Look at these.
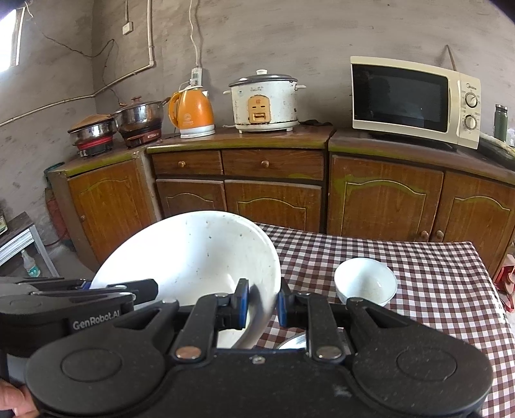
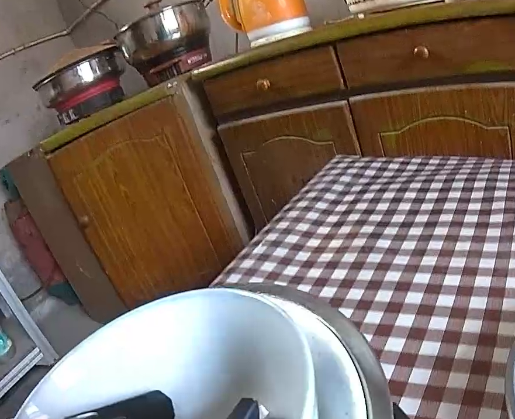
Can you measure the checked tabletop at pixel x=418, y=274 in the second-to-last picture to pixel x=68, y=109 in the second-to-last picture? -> Close to 242.9 centimeters.
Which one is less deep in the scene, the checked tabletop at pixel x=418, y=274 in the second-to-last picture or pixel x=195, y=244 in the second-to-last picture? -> That's pixel x=195, y=244 in the second-to-last picture.
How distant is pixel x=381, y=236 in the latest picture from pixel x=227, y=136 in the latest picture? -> Close to 67.8 centimeters.
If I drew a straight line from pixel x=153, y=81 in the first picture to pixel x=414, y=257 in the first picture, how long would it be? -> Best guess: 173.8 centimeters.
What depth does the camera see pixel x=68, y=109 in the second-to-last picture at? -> Around 135.2 centimeters.
